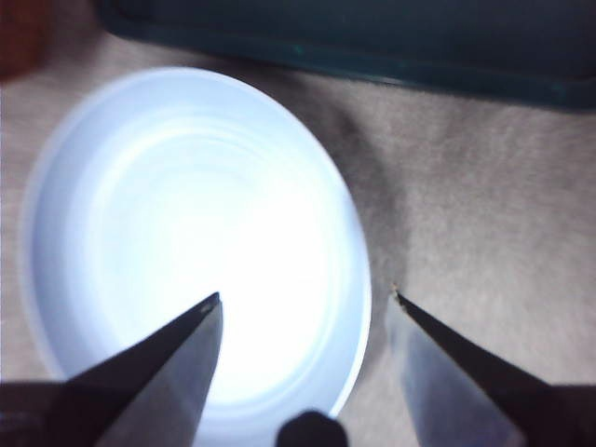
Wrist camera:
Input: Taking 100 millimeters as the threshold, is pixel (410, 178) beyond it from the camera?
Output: yes
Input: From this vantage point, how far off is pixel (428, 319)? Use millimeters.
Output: 111 millimeters or so.
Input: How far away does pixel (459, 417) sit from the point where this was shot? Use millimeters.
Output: Close to 87 millimeters.
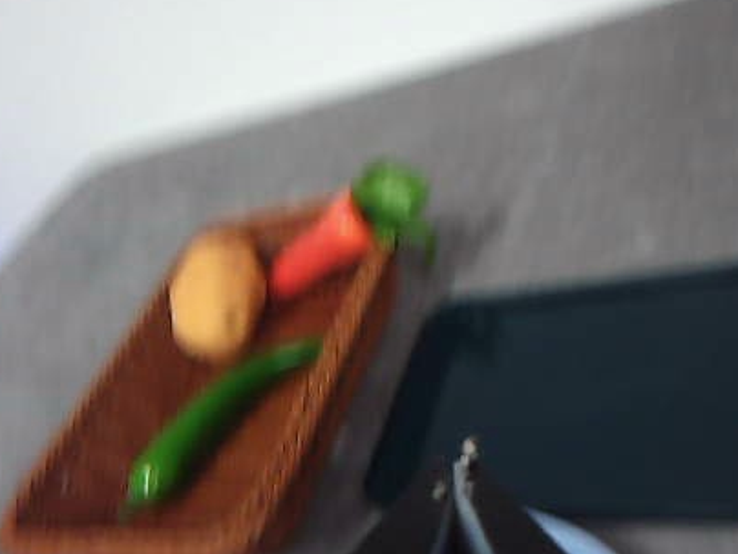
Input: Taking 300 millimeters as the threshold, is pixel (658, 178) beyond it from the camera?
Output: yes
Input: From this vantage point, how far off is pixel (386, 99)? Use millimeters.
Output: 828 millimeters or so.
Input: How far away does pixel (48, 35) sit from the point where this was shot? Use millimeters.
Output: Close to 970 millimeters.
